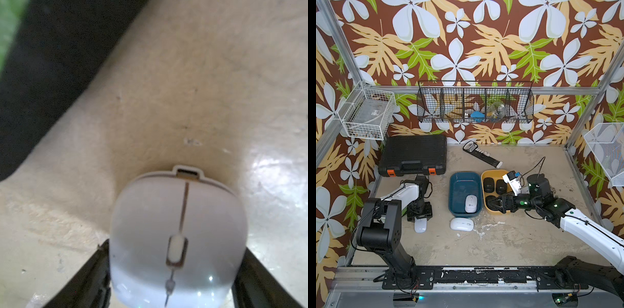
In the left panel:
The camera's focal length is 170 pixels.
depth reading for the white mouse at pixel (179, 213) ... 2.6 inches
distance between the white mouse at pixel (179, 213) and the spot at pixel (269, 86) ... 2.0 inches
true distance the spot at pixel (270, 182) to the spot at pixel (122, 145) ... 2.5 inches
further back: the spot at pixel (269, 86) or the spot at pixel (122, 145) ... the spot at pixel (122, 145)
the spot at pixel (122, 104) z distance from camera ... 2.5 inches
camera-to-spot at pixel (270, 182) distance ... 2.7 inches
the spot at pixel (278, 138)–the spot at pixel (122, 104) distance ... 2.3 inches
